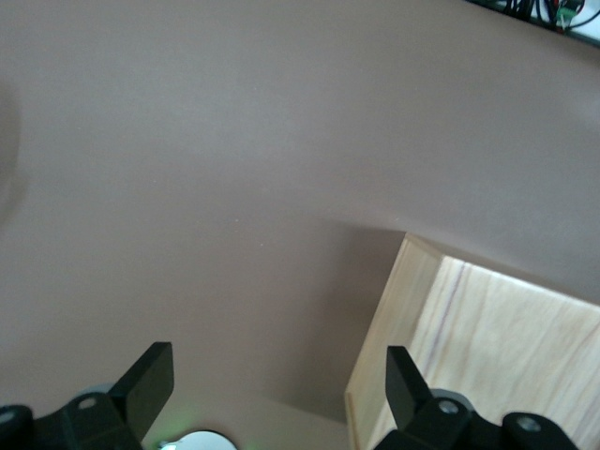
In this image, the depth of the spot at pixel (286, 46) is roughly 25.6 inches.
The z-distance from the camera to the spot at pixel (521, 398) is 19.3 inches.
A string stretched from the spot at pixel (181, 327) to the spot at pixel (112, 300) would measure 5.9 inches.
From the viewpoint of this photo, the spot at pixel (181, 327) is 28.6 inches away.
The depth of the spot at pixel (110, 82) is 26.4 inches.
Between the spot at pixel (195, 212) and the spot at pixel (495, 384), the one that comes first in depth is the spot at pixel (495, 384).
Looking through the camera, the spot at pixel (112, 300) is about 28.6 inches away.
